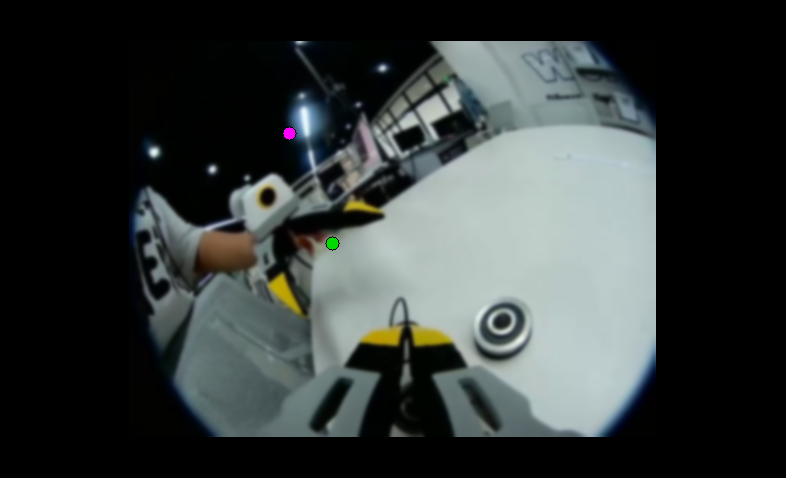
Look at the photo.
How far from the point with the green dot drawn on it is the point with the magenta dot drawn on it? 363.3 cm
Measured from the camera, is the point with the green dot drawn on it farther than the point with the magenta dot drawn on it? no
